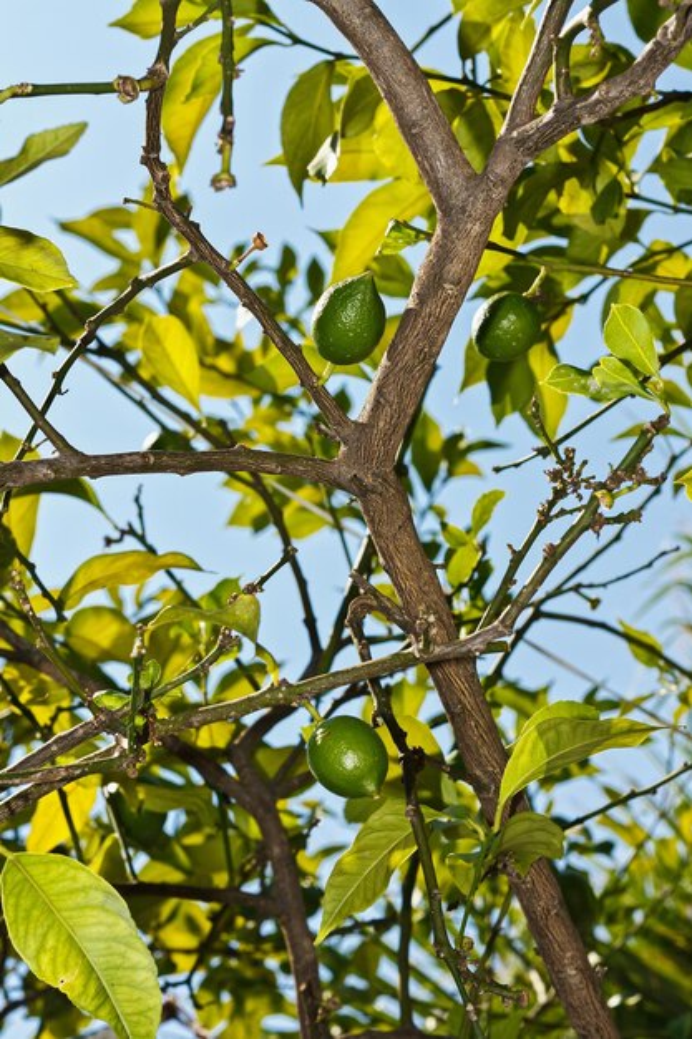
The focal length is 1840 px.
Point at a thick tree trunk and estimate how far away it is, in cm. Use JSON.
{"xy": [485, 756], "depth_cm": 124.6}
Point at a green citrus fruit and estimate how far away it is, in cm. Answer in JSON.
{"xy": [349, 321], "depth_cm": 125.0}
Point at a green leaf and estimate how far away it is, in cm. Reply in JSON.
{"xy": [563, 744], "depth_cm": 116.1}
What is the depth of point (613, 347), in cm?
119.1
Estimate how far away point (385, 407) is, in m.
1.193
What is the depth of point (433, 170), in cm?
117.0
